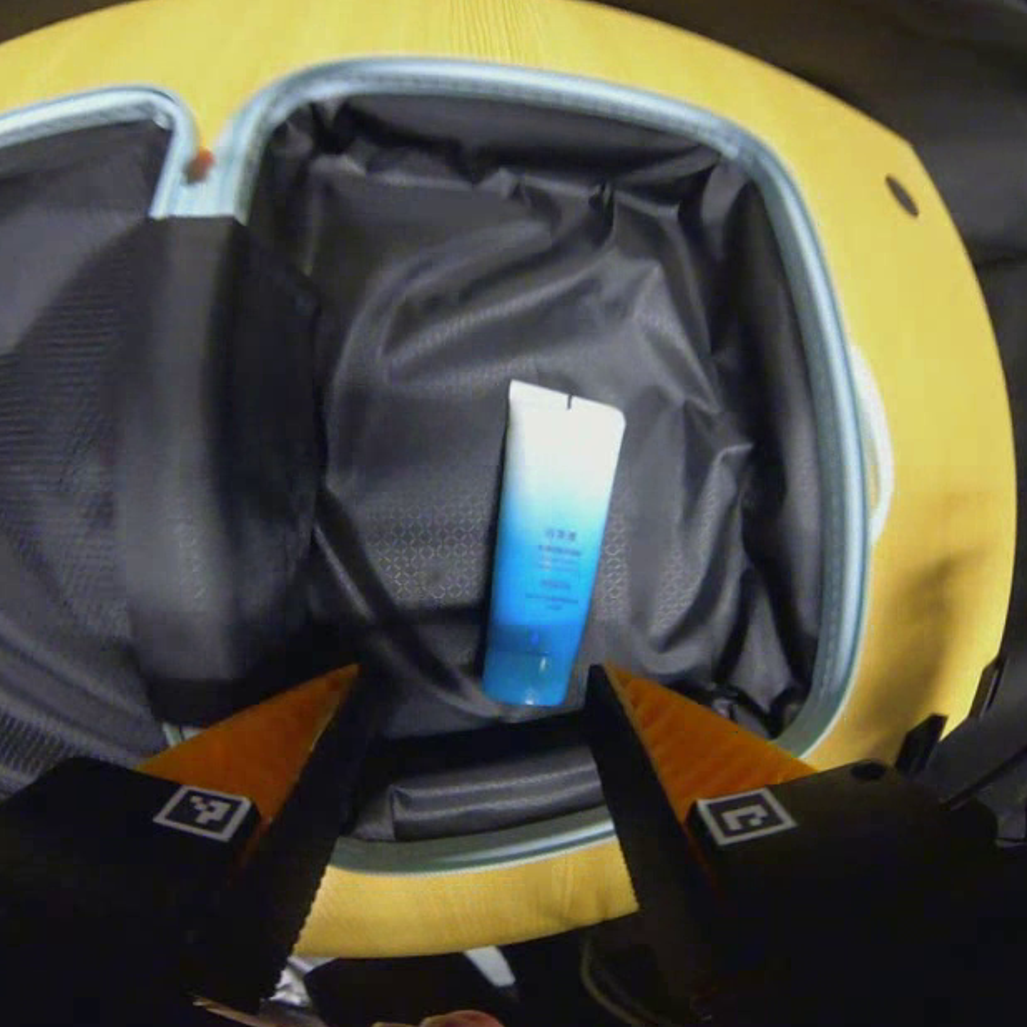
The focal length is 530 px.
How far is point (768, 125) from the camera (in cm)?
29.8
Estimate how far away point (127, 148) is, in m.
0.12
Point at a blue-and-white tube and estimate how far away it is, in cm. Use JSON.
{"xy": [549, 544], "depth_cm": 18.0}
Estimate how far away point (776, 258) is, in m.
0.18
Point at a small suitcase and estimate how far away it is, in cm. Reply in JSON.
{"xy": [848, 402], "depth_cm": 15.8}
